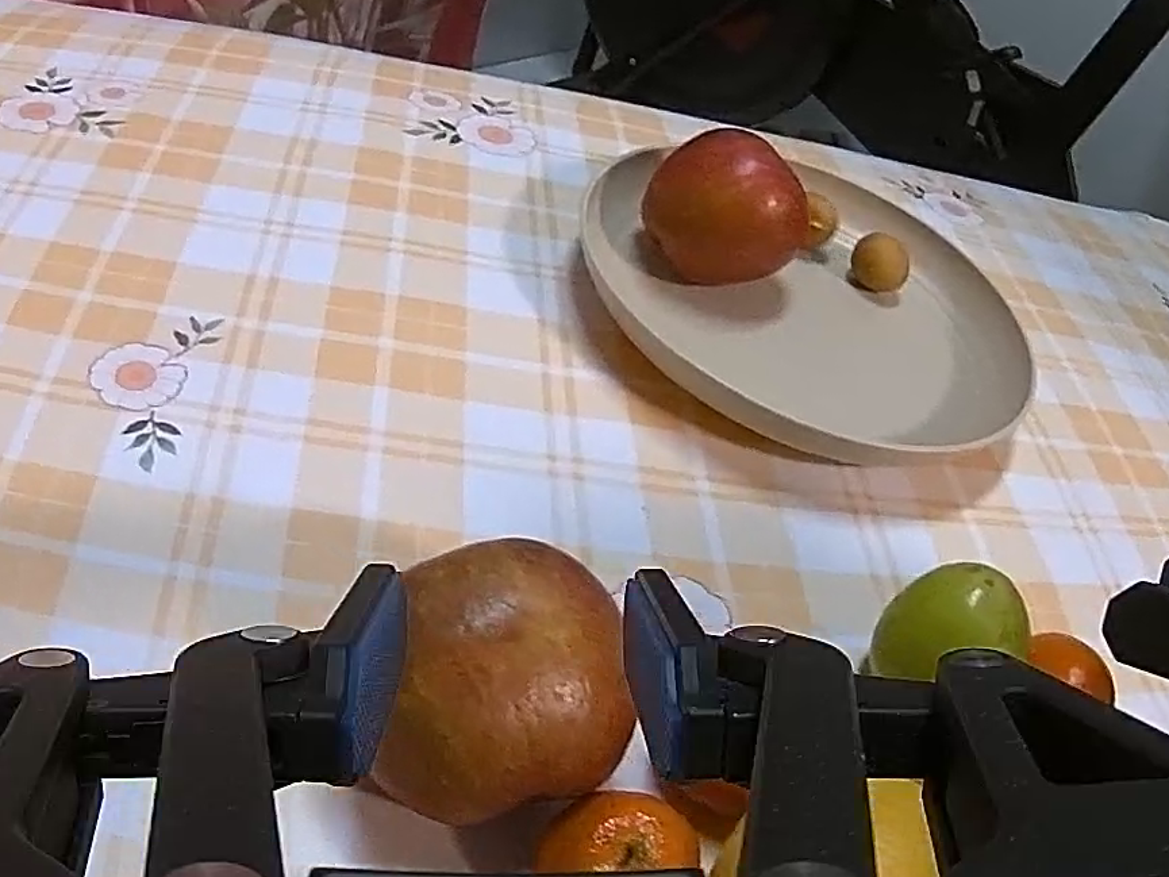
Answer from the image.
[request] Would the green fruit at (961, 604) take up more of the picture if it were relocated to the red apple's position?
(A) no
(B) yes
[reply] A
[request] If the green fruit at (961, 604) were perfectly sharp in this shot, would any blur on the red apple come from it being behind the focus or in front of the focus?
(A) in front of the focus
(B) behind the focus
[reply] B
[request] From the camera's view, would pushing the red apple on its left side make it slide toward the green fruit at (961, 604)?
(A) yes
(B) no
[reply] A
[request] Turn the picture upside down. Is the green fruit at (961, 604) now to the left or right of the red apple?
(A) left
(B) right
[reply] A
